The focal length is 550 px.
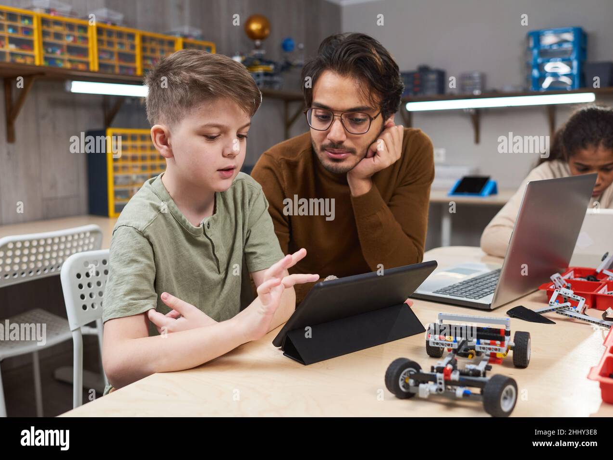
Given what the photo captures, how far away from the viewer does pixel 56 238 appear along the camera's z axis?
184 cm

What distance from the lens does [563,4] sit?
146 inches

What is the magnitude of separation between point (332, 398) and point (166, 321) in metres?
0.31

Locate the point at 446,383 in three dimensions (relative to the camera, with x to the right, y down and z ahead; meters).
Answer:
(0.17, 0.19, 0.67)

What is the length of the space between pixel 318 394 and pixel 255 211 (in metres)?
0.53

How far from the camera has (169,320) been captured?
861 mm

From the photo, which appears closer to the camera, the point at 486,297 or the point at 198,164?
the point at 198,164

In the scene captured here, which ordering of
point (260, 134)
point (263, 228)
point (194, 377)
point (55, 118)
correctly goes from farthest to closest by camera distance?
point (260, 134), point (55, 118), point (263, 228), point (194, 377)

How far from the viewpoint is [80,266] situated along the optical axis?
4.33 feet

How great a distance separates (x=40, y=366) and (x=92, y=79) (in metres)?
1.39

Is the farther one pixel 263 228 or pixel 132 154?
pixel 132 154

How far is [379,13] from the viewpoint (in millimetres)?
4451

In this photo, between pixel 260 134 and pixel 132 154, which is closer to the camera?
pixel 132 154

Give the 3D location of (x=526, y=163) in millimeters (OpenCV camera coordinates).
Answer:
(1575, -477, 3952)

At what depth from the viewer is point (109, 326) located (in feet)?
2.77

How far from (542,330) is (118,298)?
0.72 meters

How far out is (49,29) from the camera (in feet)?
7.94

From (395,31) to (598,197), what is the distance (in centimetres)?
288

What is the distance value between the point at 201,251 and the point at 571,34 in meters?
3.31

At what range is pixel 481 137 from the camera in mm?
4115

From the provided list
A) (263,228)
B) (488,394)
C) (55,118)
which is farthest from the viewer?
(55,118)

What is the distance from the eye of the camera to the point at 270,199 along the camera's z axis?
1.40 metres

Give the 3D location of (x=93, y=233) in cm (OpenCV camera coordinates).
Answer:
(-75, 1, 196)
